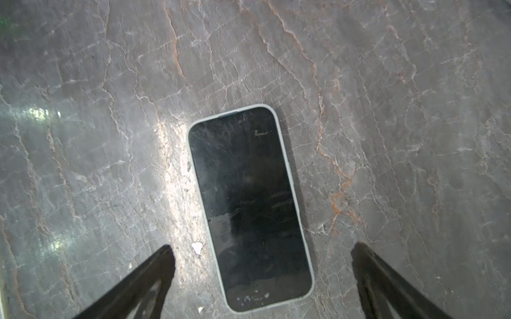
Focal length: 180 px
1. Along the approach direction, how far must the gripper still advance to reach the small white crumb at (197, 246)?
4.4 centimeters.
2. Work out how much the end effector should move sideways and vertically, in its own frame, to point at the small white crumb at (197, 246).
Left 5.4 centimeters; down 5.0 centimeters.
